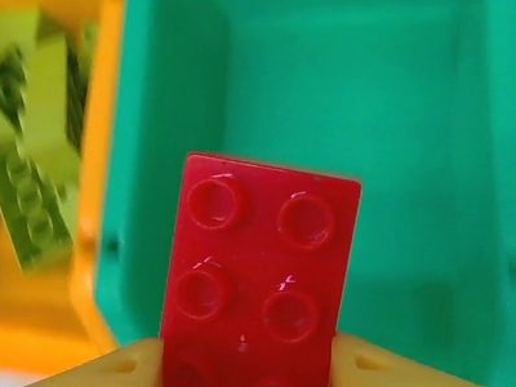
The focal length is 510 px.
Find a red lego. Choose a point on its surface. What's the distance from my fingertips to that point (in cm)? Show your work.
Where the fingertips would meet: pixel (242, 366), depth ≈ 9.3 cm
Red lego: pixel (262, 232), depth ≈ 8.2 cm
Forward = object depth − fingertip depth = 8.2 − 9.3 = -1.1 cm
Right of the fingertips ≈ 0.3 cm
Down from the fingertips ≈ -2.6 cm
Total distance = √(forward² + right² + down²) = √((-1.1)² + 0.3² + (-2.6)²) = 2.8 cm
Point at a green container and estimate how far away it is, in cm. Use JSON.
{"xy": [325, 17], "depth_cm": 23.0}
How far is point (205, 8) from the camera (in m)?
0.21
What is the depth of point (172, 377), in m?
0.09
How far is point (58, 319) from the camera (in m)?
0.22
